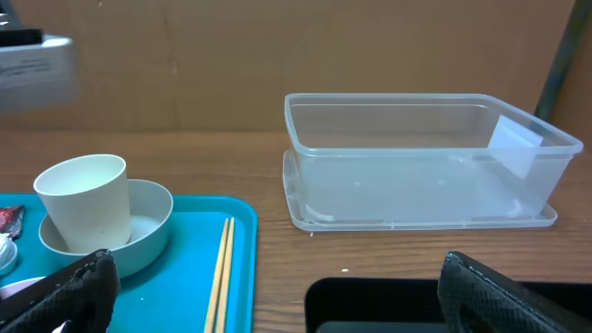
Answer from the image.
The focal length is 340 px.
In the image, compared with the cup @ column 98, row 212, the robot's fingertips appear lower.
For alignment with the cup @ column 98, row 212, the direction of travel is left.
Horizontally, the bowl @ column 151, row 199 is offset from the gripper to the left.
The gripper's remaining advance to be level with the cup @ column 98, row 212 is 17.5 cm.
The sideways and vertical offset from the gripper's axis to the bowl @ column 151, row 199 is 14.3 cm to the left and 14.2 cm down.
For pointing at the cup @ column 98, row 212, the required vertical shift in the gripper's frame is down.
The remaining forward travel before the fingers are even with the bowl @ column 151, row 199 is 24.6 cm.
